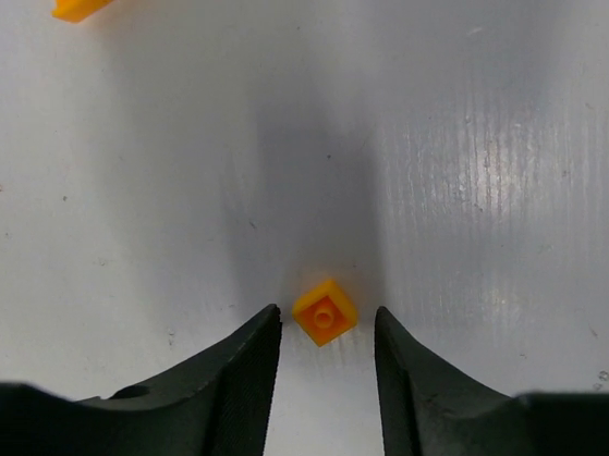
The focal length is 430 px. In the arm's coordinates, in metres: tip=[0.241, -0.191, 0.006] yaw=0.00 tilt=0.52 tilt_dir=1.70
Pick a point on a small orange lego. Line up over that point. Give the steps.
Small orange lego: pixel (326, 312)
Where the gripper would land: (325, 314)
Offset right in the image ≈ 0.002 m
Offset up in the image ≈ 0.005 m
Image right, in the arm's axes = (cos(yaw), sin(yaw)) = (cos(0.00), sin(0.00)) = (1.000, 0.000)
Image up, in the arm's axes = (-sin(yaw), cos(yaw)) = (0.000, 1.000)
Move = offset right × image right + offset up × image up = 0.002 × (1.000, 0.000) + 0.005 × (0.000, 1.000) = (0.002, 0.005) m
Goal = tip + move = (0.241, -0.191) + (0.002, 0.005) = (0.243, -0.186) m
Length of the move = √(0.002² + 0.005²) = 0.005 m
Lined up to begin with (within 0.02 m)? 0.005 < 0.02, so yes
